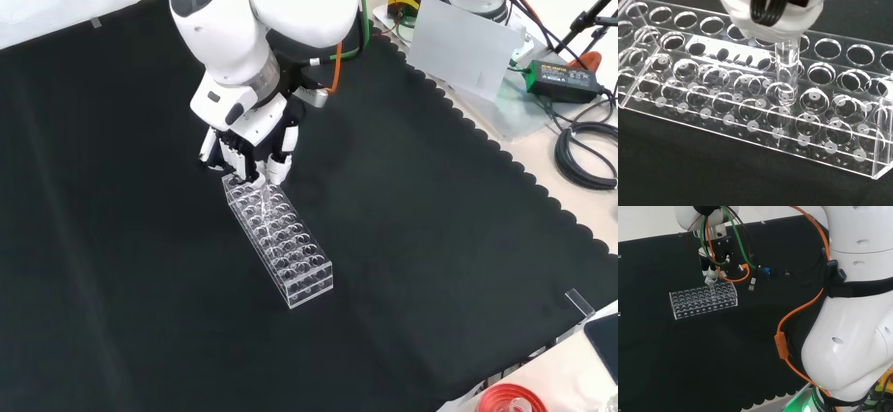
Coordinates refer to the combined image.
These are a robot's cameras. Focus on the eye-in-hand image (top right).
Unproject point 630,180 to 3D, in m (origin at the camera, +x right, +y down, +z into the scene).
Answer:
(-0.106, 0.065, 0.223)

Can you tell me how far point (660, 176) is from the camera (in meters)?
0.223

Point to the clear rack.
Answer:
(746, 112)

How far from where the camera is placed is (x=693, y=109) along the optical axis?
9.68 inches

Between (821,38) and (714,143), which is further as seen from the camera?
(714,143)

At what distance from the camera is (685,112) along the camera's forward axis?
251mm

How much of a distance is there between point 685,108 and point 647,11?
0.091 meters

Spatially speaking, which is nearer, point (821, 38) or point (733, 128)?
point (821, 38)

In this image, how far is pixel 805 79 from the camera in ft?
0.693

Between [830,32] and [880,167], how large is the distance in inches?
6.51

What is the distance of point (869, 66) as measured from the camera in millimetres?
194

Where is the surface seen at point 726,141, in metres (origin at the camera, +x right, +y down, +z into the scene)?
(-0.028, 0.035, 0.237)

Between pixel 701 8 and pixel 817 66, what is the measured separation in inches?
7.65

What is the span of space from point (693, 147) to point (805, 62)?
12.3cm

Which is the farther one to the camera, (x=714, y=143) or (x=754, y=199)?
(x=714, y=143)

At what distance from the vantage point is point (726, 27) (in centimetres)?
22.1

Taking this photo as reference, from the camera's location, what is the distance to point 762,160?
22.7cm

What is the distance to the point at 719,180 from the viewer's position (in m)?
0.220
